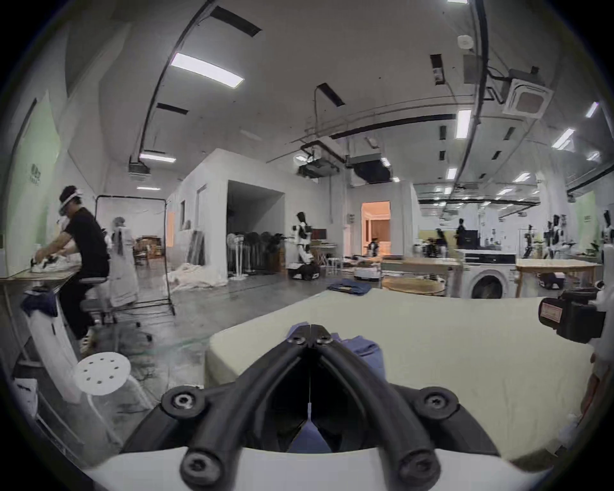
The distance between the lens and the spot at pixel column 236, row 268 is 4.17 m.
Depth comparison of the spot at pixel column 328, row 122 and the spot at pixel column 456, row 264: the farther is the spot at pixel column 328, row 122.
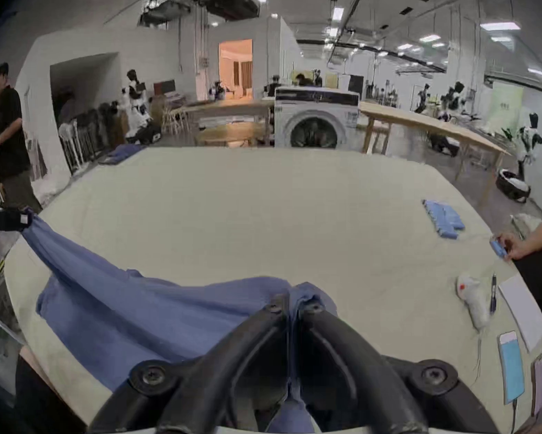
The distance between the lens and the spot at pixel column 415, row 324 is 0.24 m.
Depth comparison of the spot at pixel column 269, row 74 and the spot at pixel column 156, row 219: the farther is the spot at pixel column 269, row 74.
